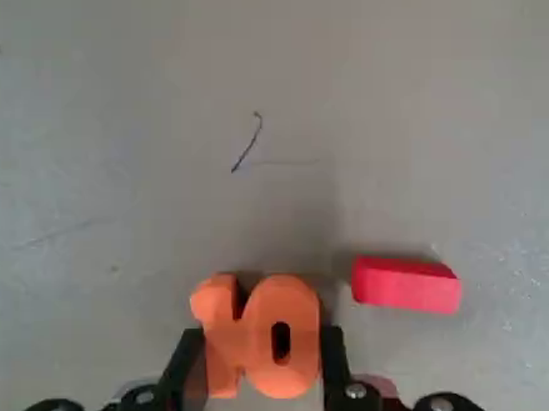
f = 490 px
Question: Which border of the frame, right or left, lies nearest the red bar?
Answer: right

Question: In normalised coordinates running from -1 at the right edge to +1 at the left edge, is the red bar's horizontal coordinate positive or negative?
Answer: negative

